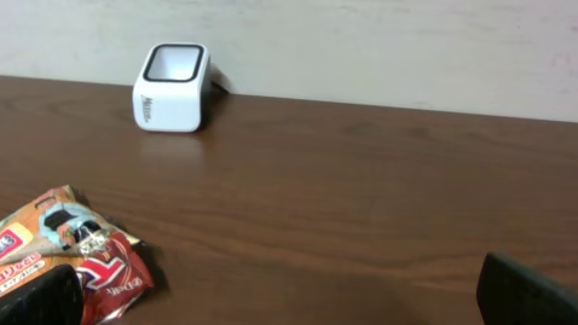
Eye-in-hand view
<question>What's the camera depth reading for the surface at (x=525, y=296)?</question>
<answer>81 mm</answer>
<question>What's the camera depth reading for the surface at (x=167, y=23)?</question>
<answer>575 mm</answer>
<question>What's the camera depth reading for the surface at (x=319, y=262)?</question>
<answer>325 mm</answer>
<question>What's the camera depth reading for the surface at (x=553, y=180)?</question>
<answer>441 mm</answer>
